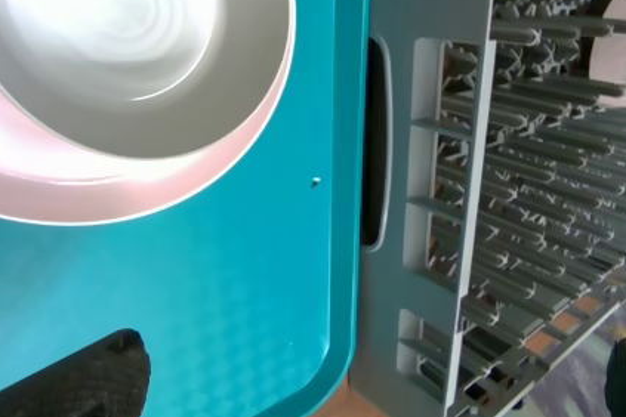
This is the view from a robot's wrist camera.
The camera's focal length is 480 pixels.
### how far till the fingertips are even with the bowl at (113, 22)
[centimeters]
15.2 cm.

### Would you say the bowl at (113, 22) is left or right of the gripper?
Left.

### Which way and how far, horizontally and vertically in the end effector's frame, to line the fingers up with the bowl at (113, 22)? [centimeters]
Left 11.8 cm and up 4.4 cm.

